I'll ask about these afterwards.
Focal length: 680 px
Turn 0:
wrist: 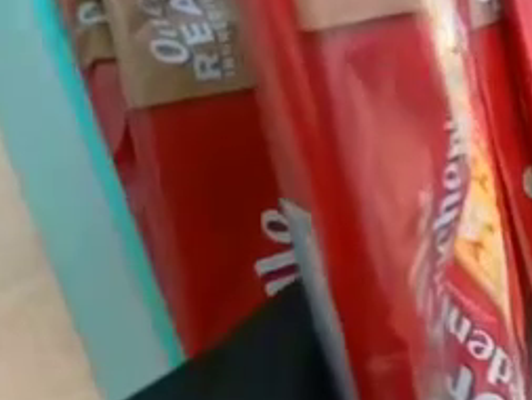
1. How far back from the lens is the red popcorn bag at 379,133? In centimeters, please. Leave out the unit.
7.9
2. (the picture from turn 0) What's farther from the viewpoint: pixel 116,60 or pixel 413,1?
pixel 116,60
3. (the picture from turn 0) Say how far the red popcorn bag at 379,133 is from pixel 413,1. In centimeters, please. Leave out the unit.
1.7
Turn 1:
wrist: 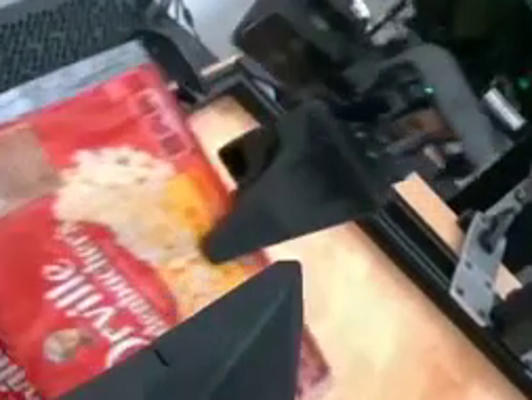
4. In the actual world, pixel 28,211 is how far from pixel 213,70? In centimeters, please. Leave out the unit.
38.3
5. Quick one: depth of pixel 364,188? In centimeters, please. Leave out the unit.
30.2
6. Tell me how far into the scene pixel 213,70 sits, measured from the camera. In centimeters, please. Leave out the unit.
62.9
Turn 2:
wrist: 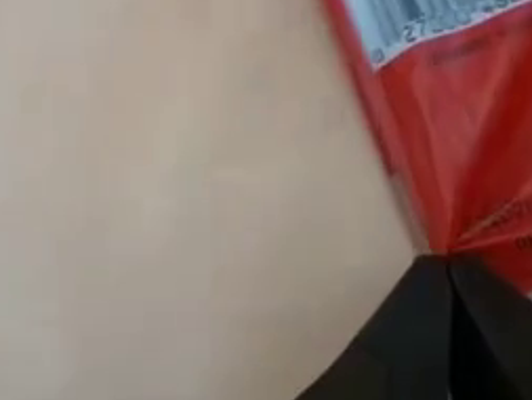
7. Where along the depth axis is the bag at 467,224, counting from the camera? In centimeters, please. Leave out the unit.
9.4
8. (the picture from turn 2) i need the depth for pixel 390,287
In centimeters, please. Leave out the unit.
10.1
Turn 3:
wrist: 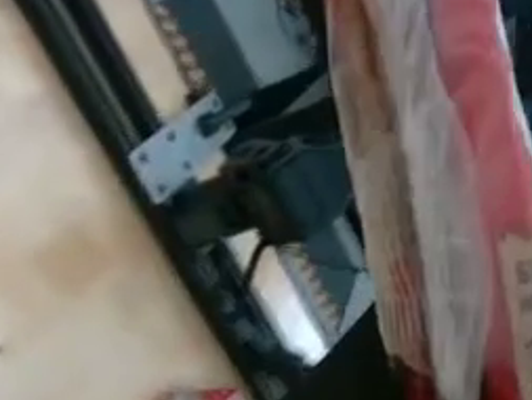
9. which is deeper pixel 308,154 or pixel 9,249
pixel 308,154
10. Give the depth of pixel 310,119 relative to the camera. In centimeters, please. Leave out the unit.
92.1
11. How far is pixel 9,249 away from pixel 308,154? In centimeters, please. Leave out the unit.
23.5
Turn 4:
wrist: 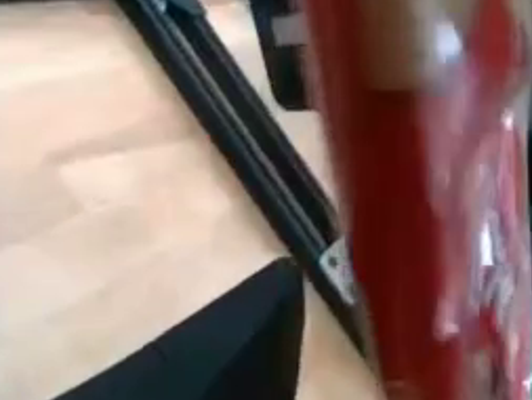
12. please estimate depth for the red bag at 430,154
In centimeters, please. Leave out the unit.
7.2
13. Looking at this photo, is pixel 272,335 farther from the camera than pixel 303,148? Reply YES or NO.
NO
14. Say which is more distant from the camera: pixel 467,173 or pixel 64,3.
pixel 64,3
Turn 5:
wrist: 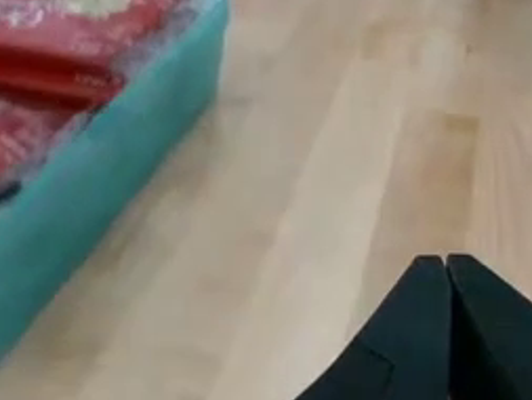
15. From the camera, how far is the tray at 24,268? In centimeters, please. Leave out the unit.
28.5
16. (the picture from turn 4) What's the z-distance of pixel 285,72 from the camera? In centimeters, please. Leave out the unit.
23.7
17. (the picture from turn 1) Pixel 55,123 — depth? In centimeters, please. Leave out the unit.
27.8
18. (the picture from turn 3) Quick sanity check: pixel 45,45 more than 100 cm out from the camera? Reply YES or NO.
NO
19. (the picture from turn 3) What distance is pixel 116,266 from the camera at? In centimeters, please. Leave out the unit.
57.3
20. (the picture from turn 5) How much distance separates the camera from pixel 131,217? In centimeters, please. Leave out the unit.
34.7
